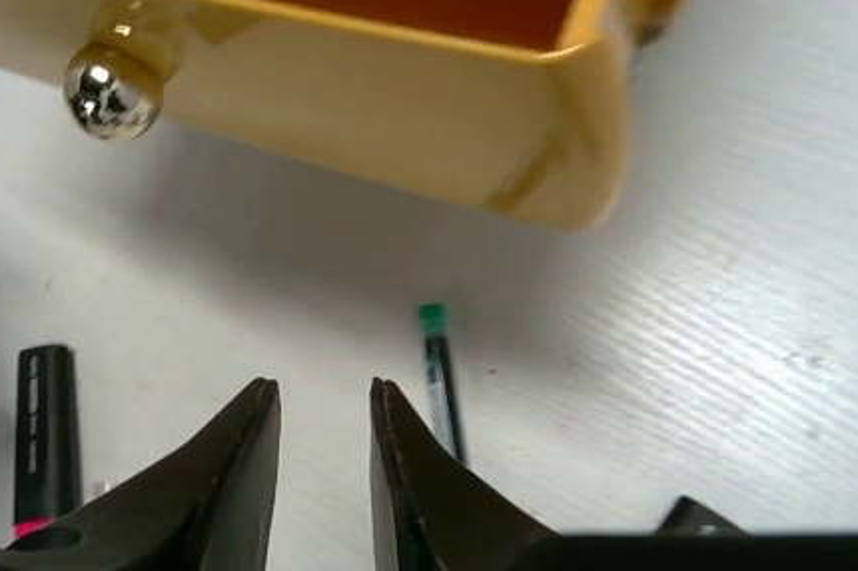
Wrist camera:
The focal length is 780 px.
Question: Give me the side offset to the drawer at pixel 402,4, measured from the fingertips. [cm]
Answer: right by 1.8 cm

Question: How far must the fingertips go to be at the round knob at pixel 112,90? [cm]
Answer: 8.5 cm

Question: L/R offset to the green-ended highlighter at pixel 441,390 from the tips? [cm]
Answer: right by 3.6 cm

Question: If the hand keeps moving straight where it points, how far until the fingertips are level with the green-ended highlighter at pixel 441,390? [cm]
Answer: 7.2 cm

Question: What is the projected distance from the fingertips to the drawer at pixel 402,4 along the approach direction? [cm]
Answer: 12.2 cm

